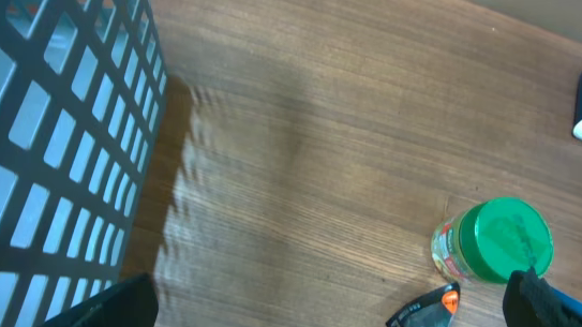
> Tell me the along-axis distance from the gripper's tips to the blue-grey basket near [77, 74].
about 10.1 cm
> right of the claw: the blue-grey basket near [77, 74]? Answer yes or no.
no
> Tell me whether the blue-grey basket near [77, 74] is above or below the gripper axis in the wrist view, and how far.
up: 3.9 cm
